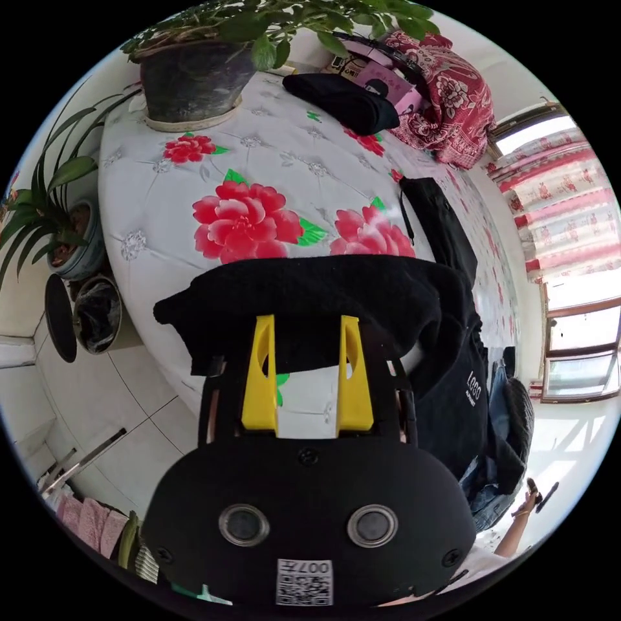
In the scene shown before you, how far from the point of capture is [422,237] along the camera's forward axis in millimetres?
365

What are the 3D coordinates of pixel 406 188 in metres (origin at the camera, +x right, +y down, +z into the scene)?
(0.231, -0.315, 0.352)

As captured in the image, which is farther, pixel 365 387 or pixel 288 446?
pixel 365 387

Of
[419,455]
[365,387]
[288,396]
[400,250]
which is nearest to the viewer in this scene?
[419,455]

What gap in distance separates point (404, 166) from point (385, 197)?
0.254 m

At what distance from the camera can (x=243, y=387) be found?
0.237ft

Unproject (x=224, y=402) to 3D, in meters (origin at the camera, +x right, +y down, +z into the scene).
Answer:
(-0.038, 0.037, 0.066)

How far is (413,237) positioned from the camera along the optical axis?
0.346 m

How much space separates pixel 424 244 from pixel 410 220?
0.067 meters

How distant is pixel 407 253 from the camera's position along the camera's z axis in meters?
0.327

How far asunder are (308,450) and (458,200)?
112.5 cm

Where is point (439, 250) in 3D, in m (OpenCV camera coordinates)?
(0.300, -0.156, 0.357)

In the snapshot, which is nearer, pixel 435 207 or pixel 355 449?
pixel 355 449

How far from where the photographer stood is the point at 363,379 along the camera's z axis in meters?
0.078

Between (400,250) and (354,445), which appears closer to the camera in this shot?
(354,445)

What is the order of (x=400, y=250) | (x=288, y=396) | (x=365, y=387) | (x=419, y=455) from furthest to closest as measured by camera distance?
1. (x=400, y=250)
2. (x=288, y=396)
3. (x=365, y=387)
4. (x=419, y=455)

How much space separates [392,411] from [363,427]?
15 mm

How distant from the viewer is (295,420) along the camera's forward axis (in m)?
0.206

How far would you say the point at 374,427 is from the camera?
0.200 ft

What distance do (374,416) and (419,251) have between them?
0.398 metres

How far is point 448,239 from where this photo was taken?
0.358 metres

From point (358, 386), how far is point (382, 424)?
20mm

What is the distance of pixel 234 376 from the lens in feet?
0.254
